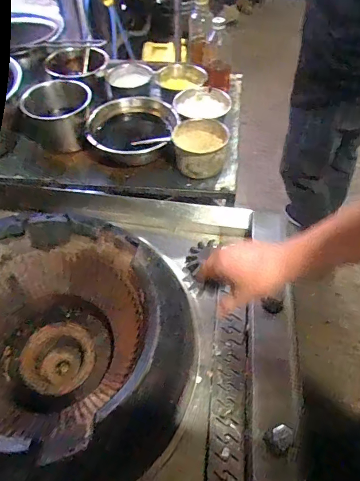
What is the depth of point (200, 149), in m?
0.80
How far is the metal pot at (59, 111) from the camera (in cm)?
90.1
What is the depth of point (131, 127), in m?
0.84
